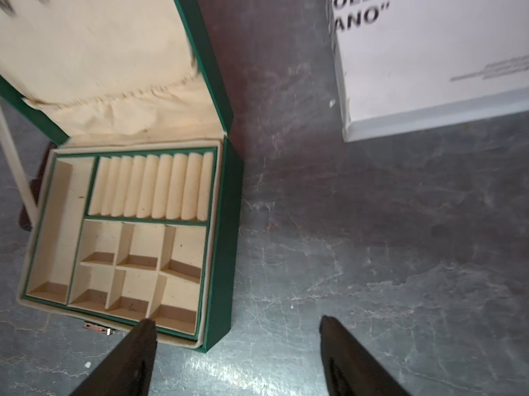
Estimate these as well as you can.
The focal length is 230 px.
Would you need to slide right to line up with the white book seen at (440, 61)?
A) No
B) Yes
B) Yes
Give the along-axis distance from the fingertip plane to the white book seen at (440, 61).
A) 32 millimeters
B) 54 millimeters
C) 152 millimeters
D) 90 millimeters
C) 152 millimeters
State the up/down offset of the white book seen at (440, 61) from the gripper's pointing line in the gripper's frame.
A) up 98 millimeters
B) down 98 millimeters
A) up 98 millimeters
